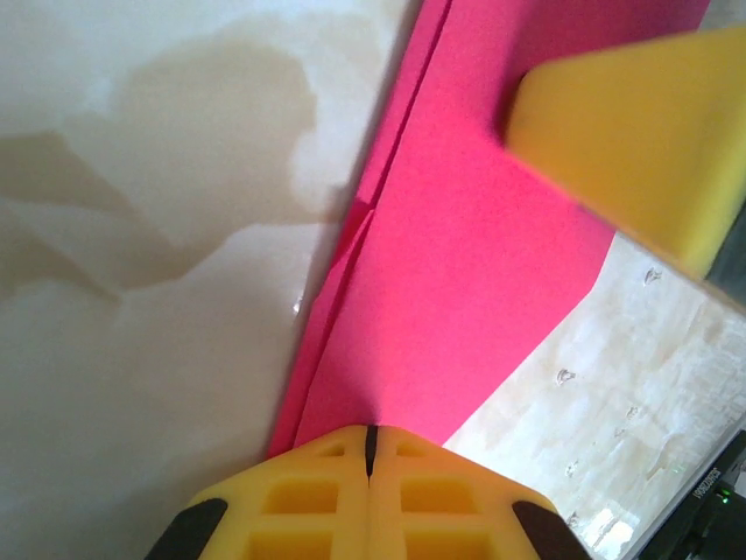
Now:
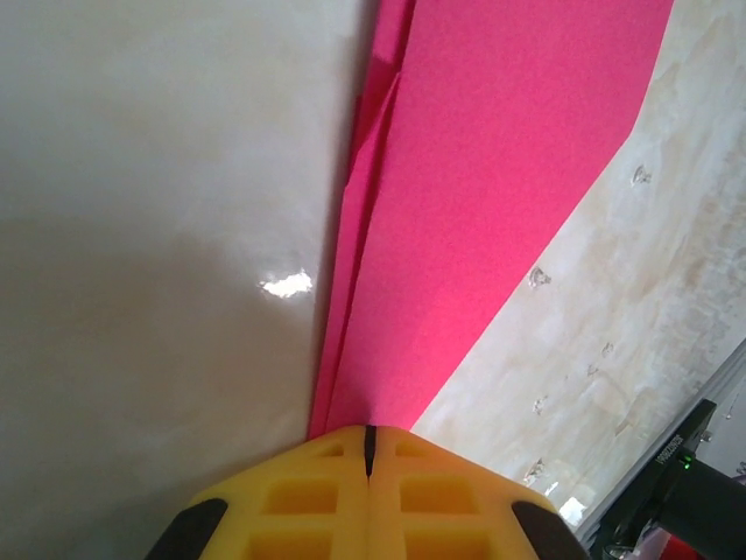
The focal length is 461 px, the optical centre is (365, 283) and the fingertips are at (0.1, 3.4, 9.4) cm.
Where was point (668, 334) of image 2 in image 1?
[692, 389]
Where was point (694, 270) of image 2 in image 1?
[713, 333]
